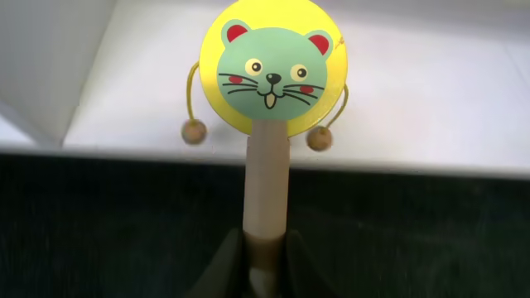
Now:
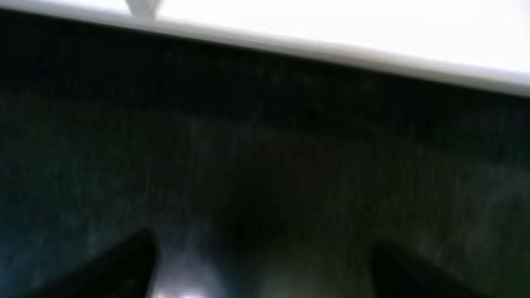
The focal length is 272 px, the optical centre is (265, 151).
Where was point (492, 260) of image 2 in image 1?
out of view
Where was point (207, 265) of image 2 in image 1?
out of view
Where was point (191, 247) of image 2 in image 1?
out of view
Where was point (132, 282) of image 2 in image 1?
on the gripper
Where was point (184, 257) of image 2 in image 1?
out of view
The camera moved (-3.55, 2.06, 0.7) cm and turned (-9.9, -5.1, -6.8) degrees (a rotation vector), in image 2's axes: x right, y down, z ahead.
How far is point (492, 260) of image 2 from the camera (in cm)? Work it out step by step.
Same point in image 1: out of view, so can't triangulate
Depth by eye ≈ 23.5 cm
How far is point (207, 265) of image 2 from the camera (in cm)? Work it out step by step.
Same point in image 1: out of view, so can't triangulate
Depth by eye ≈ 21.7 cm
